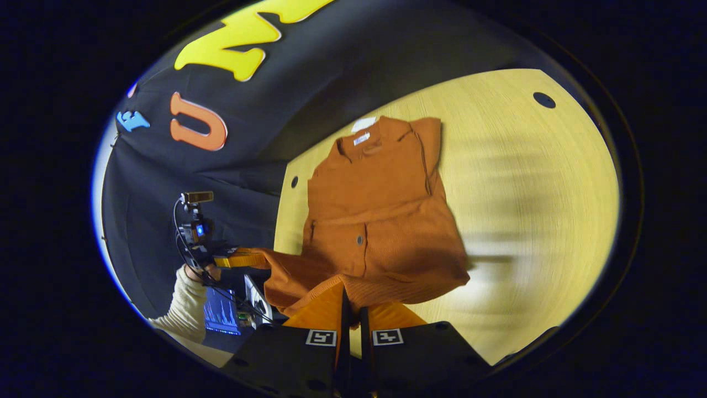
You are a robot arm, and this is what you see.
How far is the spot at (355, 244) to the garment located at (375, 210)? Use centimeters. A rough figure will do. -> 9
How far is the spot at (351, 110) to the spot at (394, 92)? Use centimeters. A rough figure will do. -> 14
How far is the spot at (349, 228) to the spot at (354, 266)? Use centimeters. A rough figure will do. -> 10
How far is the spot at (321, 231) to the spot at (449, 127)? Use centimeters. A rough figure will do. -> 41
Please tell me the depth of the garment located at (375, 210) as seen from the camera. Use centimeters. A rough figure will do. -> 33
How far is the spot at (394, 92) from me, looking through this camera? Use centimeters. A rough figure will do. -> 36
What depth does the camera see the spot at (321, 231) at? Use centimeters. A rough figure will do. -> 46
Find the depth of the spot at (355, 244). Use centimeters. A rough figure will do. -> 35
